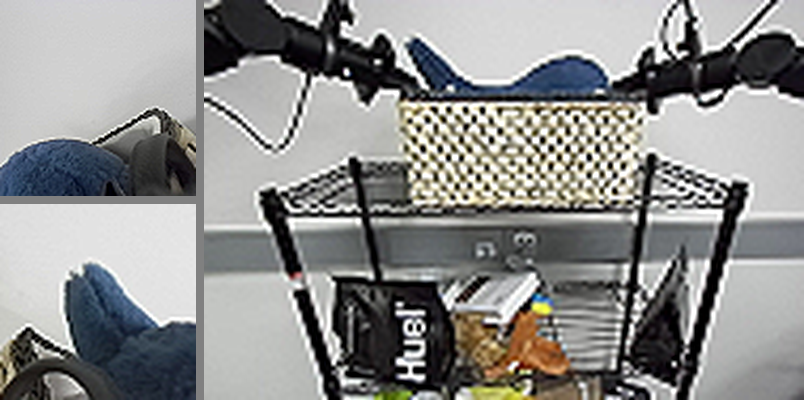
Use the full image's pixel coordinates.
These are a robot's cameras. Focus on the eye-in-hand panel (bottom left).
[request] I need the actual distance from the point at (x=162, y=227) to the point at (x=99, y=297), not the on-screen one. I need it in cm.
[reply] 33.4 cm.
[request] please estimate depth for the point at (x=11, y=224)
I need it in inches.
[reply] 14.6 in.
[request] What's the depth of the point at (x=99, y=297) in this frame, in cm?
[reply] 18.2 cm.
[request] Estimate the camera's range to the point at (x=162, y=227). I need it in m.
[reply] 0.480 m.
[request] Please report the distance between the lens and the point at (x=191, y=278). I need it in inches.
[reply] 22.2 in.
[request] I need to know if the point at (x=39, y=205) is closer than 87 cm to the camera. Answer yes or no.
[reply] Yes.
